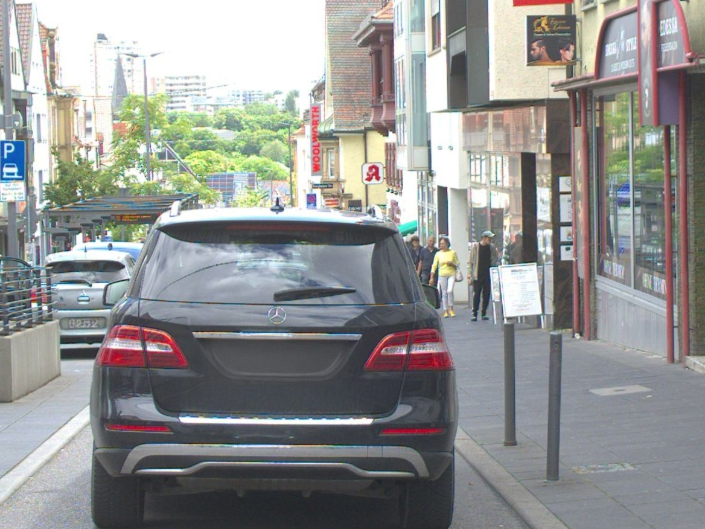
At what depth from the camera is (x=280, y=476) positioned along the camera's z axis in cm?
1001

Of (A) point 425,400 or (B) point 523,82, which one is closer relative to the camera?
(A) point 425,400

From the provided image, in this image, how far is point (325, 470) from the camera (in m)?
10.0

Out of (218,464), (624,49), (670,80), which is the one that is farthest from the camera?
(624,49)

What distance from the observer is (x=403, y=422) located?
10177mm

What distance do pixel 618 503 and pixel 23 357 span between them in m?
9.03

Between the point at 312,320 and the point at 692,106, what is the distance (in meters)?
12.6

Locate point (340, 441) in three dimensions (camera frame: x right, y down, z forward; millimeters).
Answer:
(-57, 852, 10032)

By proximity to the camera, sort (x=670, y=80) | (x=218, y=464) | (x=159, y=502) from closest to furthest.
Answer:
1. (x=218, y=464)
2. (x=159, y=502)
3. (x=670, y=80)

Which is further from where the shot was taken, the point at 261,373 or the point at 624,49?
the point at 624,49

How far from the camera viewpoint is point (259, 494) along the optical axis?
1034cm

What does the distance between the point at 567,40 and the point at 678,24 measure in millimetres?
7168

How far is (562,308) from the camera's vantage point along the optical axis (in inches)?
1351

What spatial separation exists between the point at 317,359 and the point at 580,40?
19.4 m

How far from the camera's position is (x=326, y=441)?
10011mm

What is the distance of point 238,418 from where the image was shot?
33.0 ft

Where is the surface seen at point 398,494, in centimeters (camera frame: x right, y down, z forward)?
(24, 121, 1094)

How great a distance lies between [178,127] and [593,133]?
41501 mm

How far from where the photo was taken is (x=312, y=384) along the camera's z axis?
33.1ft

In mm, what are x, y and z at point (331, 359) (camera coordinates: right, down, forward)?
(-103, 464, 10150)

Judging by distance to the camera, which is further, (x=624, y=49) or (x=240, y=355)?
(x=624, y=49)

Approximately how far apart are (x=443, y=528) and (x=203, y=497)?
48.8 inches

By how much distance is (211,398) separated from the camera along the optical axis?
10.2 m
